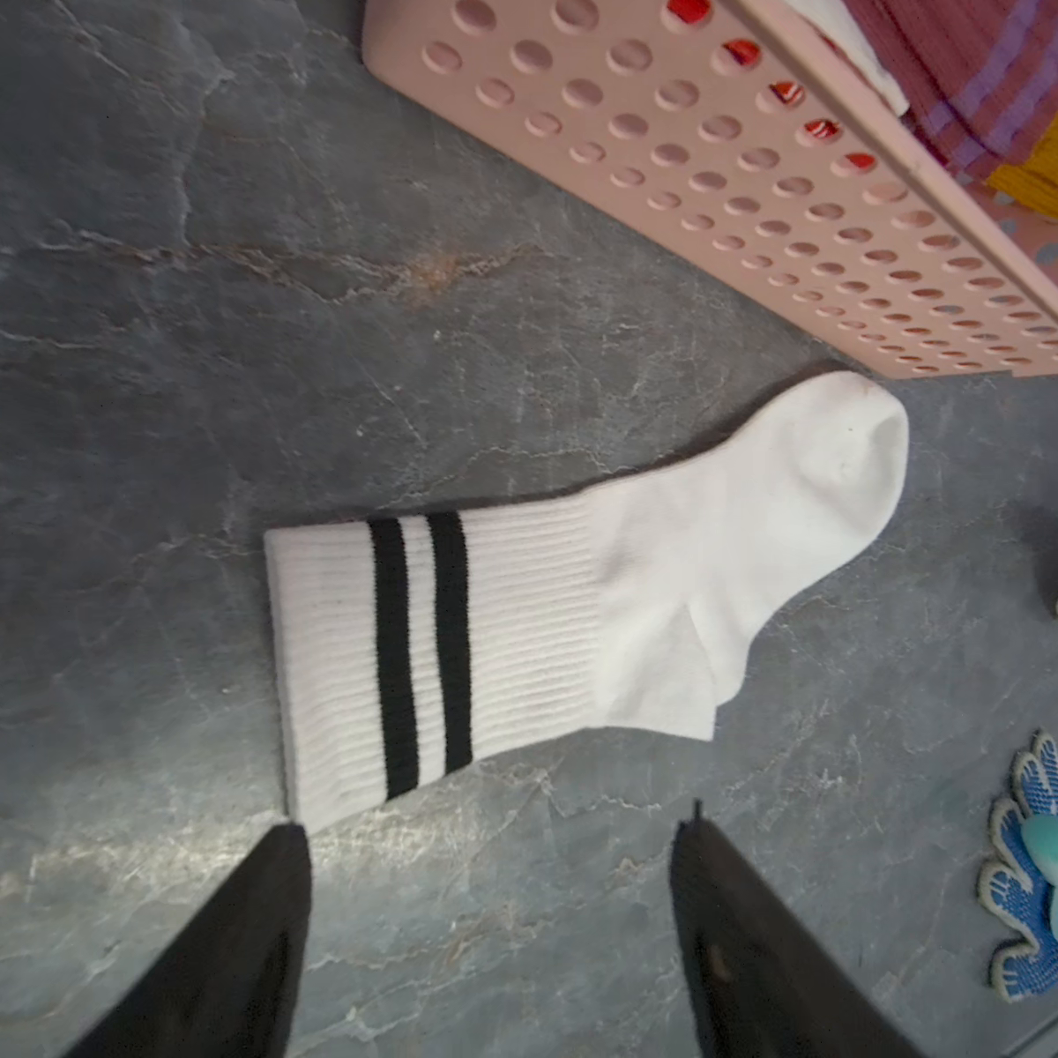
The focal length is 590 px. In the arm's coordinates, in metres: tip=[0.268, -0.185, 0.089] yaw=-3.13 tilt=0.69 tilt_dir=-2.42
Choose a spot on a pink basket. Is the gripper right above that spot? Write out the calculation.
Pink basket: pixel (711, 126)
Where the gripper would land: (339, 722)
Gap right in the picture ≈ 0.076 m
Gap up in the picture ≈ 0.136 m
Picture right, in the arm's axes = (cos(yaw), sin(yaw)) = (cos(-3.13), sin(-3.13)) = (-1.000, -0.012)
Picture up, in the arm's axes = (-sin(yaw), cos(yaw)) = (0.012, -1.000)
Move = gap right × picture right + gap up × picture up = 0.076 × (-1.000, -0.012) + 0.136 × (0.012, -1.000) = (-0.074, -0.137) m
Target = tip + move = (0.268, -0.185) + (-0.074, -0.137) = (0.194, -0.322) m
Distance to move = √((-0.074)² + (-0.137)²) = 0.156 m
Lined up (within 0.02 m)? 0.156 ≥ 0.02, so no
